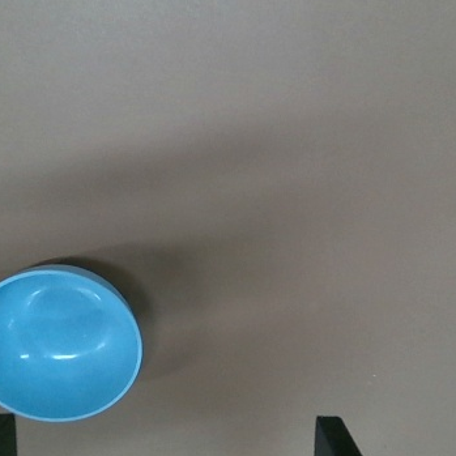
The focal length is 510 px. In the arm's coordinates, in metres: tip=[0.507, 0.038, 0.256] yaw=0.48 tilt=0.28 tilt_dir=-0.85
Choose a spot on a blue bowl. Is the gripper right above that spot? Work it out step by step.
Blue bowl: pixel (52, 337)
Where the gripper would land: (163, 195)
Gap right in the picture ≈ -0.100 m
Gap up in the picture ≈ -0.119 m
Picture right, in the arm's axes = (cos(yaw), sin(yaw)) = (cos(0.48), sin(0.48)) = (0.887, 0.462)
Picture up, in the arm's axes = (-sin(yaw), cos(yaw)) = (-0.462, 0.887)
Move = gap right · picture right + gap up · picture up = -0.100 · (0.887, 0.462) + (-0.119) · (-0.462, 0.887) = (-0.034, -0.152) m
Target = tip + move = (0.507, 0.038) + (-0.034, -0.152) = (0.473, -0.114) m
Distance to move = √((-0.034)² + (-0.152)²) = 0.156 m
Lined up (within 0.02 m)? 0.156 ≥ 0.02, so no
